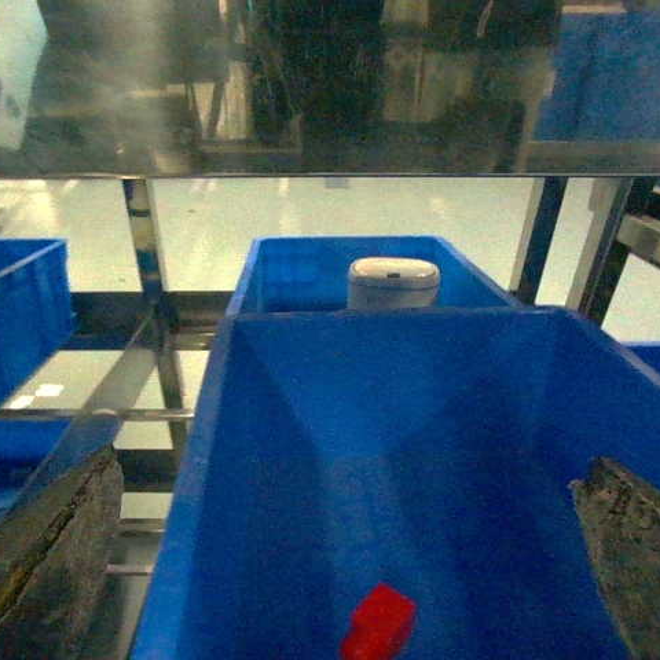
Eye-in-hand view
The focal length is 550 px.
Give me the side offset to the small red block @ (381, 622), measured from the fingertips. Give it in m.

right by 0.042 m

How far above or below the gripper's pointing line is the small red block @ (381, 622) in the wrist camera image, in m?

down by 0.289 m

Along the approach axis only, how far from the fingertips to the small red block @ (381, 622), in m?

approx. 0.156 m

